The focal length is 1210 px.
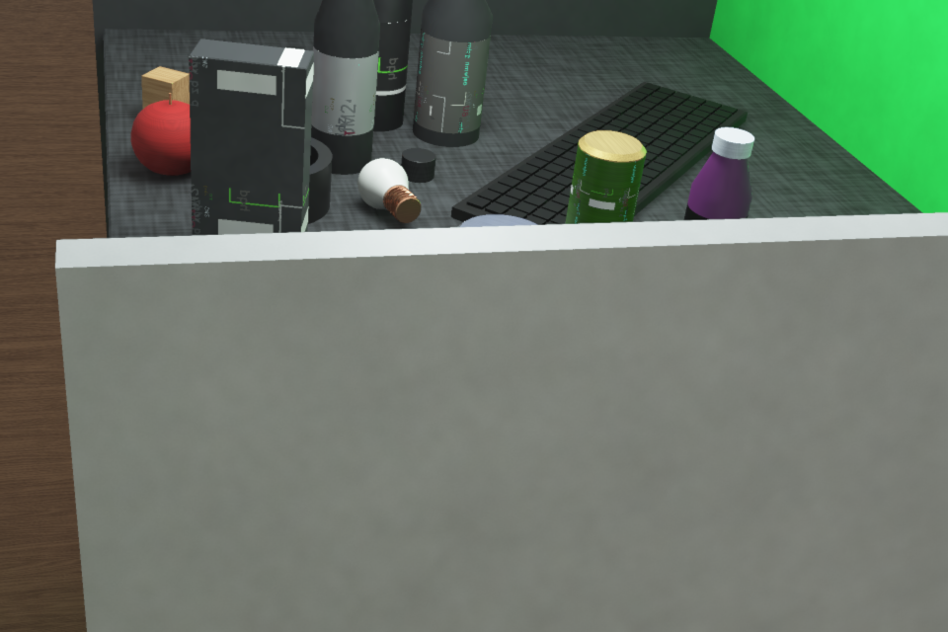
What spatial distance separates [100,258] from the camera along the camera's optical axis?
417 mm

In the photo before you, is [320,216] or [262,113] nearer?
[262,113]

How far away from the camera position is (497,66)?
4.744 feet

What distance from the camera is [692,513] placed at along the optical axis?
0.555m

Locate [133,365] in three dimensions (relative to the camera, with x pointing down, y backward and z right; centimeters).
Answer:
(1.8, -43.6, -12.3)

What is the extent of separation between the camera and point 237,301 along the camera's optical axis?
433 mm

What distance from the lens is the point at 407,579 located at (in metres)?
0.530

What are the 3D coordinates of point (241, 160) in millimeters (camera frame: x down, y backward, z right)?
(-121, -941, -181)

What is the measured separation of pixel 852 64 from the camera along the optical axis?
4.317 ft

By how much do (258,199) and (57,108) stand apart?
2625mm

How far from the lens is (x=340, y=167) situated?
3.749ft

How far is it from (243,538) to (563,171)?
0.739 m

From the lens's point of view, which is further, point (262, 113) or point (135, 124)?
point (135, 124)

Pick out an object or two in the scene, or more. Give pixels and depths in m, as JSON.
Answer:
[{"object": "cylinder", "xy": [419, 165], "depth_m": 1.139}]

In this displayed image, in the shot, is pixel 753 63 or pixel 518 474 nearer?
pixel 518 474

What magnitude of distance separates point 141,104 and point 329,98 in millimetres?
246

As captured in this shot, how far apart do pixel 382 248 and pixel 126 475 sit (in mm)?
132

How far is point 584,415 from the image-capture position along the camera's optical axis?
50.6 centimetres
